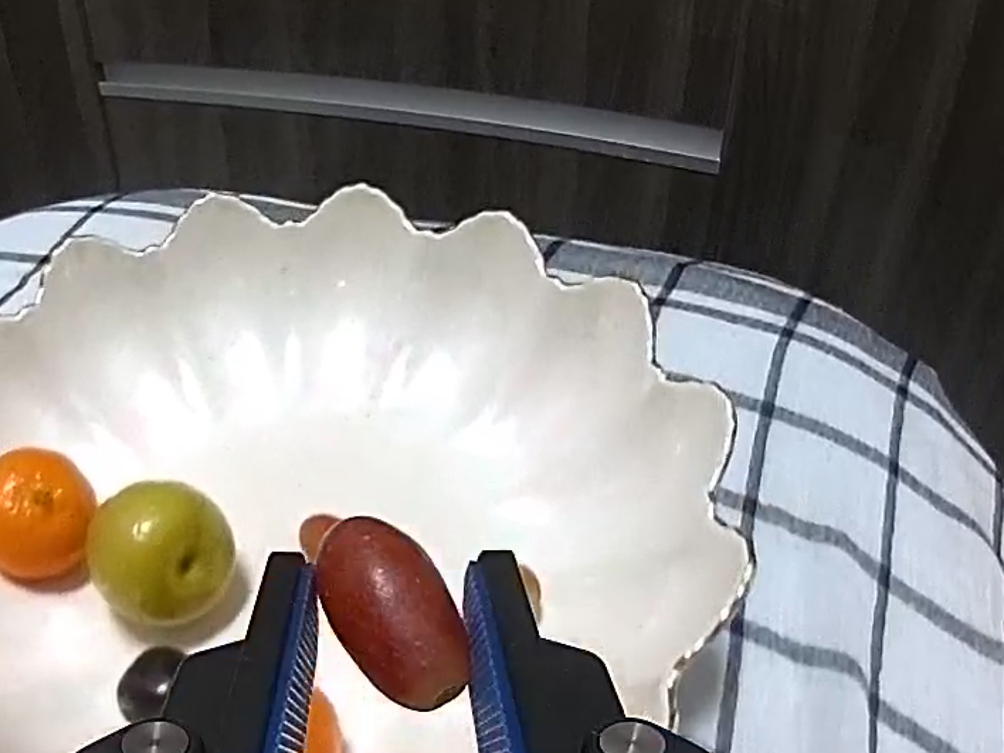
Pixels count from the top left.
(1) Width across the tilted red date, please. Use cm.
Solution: 1.7
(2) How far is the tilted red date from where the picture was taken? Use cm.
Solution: 11.3
